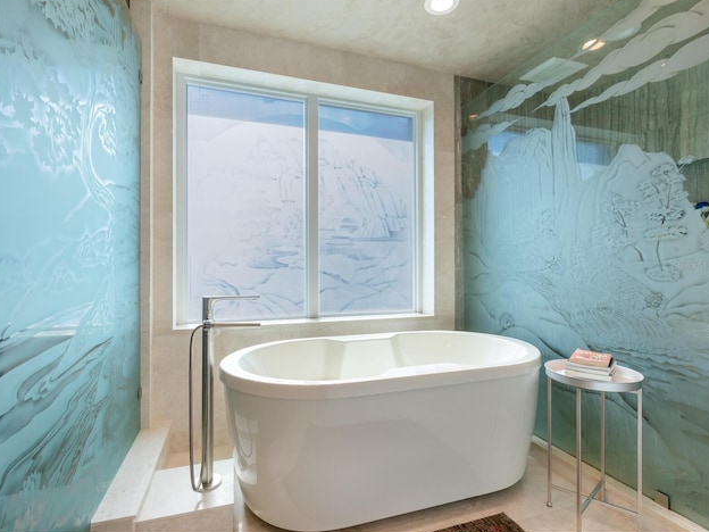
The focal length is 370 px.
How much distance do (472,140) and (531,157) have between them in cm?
59

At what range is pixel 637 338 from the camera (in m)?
1.73

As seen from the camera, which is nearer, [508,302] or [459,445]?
[459,445]

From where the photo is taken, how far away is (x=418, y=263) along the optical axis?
2.94m

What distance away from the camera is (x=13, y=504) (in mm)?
850

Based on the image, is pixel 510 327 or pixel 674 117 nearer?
pixel 674 117

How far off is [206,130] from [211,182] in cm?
34

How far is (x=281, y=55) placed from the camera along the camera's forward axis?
2.40m

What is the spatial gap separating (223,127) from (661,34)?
236cm

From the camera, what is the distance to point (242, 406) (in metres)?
1.45

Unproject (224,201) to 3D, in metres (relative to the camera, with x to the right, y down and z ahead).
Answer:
(-0.86, -0.42, 2.43)

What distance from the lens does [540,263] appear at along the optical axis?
7.49 ft

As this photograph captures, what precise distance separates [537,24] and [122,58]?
2.32 meters

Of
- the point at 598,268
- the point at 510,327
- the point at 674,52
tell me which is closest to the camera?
the point at 674,52

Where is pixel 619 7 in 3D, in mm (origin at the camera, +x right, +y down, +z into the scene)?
(1289, -1257, 1805)

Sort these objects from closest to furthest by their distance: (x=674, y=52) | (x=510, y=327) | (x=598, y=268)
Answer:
1. (x=674, y=52)
2. (x=598, y=268)
3. (x=510, y=327)

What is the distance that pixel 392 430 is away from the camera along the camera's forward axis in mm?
1489

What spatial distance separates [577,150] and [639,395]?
1.27 metres

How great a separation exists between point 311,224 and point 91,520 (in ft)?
6.14

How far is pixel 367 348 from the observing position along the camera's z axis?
7.45 ft

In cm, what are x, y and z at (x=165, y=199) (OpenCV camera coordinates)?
(-112, -39, 218)

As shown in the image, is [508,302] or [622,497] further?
[508,302]

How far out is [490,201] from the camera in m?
2.68
